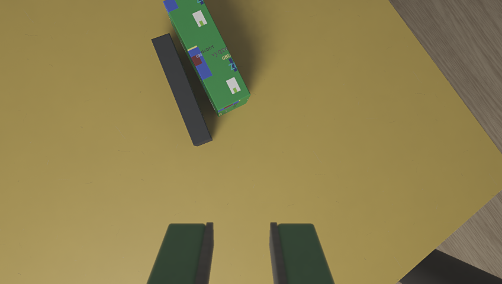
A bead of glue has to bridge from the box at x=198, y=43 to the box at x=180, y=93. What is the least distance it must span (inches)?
About 0.3 inches
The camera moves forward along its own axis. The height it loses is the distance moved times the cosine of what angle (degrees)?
About 6°
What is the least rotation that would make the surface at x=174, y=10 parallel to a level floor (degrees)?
About 0°
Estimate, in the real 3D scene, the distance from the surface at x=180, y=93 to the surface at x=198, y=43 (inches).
About 2.0 inches
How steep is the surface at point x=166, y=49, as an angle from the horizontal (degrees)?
About 0°
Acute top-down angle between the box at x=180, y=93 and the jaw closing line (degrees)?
About 68°
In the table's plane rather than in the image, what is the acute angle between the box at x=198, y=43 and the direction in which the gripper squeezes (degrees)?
About 63°
